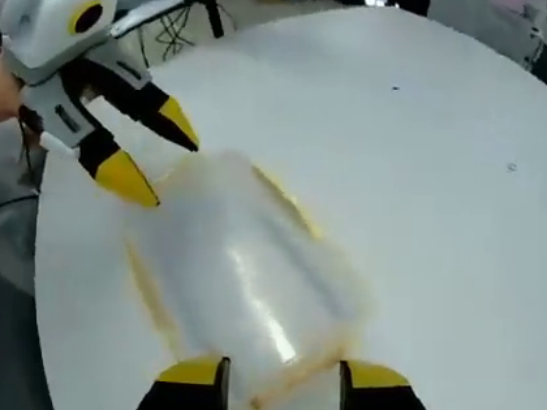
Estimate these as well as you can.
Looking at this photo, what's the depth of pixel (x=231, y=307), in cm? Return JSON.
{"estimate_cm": 21.4}

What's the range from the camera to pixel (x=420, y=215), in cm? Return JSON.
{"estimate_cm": 24.5}

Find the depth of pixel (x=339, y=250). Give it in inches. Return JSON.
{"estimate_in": 9.2}

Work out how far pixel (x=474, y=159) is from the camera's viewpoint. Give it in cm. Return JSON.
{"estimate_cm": 28.3}

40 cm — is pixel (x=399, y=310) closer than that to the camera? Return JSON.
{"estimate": true}

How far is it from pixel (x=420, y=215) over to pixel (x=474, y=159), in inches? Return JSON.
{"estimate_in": 5.5}

